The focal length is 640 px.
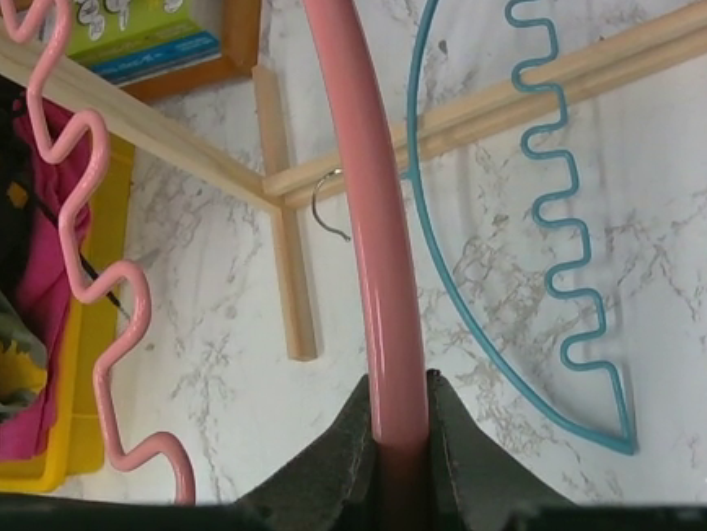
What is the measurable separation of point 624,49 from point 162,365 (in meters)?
0.46

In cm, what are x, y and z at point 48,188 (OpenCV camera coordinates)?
(-23.6, -6.0, 52.2)

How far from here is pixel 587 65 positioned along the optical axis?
42.1cm

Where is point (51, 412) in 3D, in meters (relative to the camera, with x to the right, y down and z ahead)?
(-0.245, 0.120, 0.534)

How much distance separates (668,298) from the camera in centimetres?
39.6

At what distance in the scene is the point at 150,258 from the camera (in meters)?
0.63

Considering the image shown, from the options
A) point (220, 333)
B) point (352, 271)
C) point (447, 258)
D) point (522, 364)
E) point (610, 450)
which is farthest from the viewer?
point (220, 333)

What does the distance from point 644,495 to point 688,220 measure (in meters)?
0.18

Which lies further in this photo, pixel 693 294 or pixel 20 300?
pixel 20 300

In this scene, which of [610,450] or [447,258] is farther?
[447,258]

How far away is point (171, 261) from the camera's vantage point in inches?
24.11

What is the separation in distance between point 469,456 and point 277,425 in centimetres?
43.9

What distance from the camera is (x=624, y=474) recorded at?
382mm

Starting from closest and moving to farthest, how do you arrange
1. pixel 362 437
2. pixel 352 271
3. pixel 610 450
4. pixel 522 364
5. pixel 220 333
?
1. pixel 362 437
2. pixel 610 450
3. pixel 522 364
4. pixel 352 271
5. pixel 220 333

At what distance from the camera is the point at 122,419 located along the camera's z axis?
59.3 centimetres

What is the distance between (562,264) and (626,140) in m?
0.11

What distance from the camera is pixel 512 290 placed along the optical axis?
1.472ft

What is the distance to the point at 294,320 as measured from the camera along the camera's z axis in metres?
0.51

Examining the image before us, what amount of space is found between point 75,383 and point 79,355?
0.02 metres

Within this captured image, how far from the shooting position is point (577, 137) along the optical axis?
1.491ft

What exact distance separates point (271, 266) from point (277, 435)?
143 millimetres

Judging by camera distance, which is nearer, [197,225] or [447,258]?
[447,258]

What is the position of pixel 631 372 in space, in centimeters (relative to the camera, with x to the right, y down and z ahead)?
(18.1, 6.9, 39.6)
